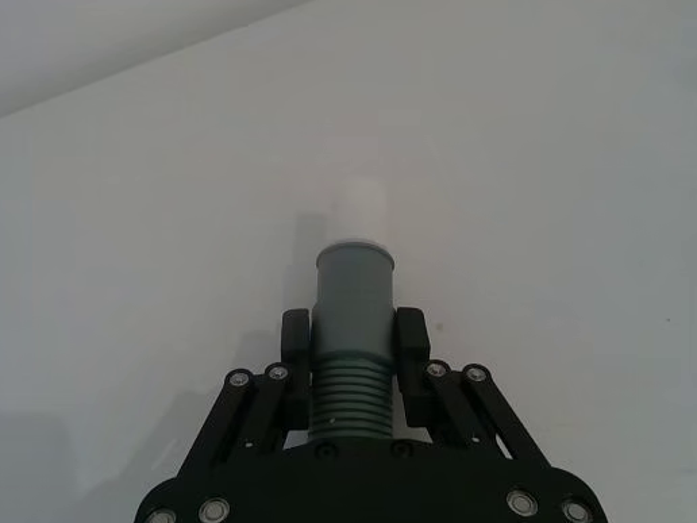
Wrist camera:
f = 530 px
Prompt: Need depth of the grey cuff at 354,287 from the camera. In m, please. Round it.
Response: 0.16

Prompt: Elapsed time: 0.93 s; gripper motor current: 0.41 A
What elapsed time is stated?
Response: 0.93 s

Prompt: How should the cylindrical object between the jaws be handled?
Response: Grip it evenly from both sides with moderate pressure, taking care not to crush its ribbed section.

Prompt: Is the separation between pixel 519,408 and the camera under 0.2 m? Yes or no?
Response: yes

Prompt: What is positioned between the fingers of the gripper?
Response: A grey tube with a ribbed section

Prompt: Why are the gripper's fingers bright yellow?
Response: The gripper's fingers are not bright yellow; they are black.

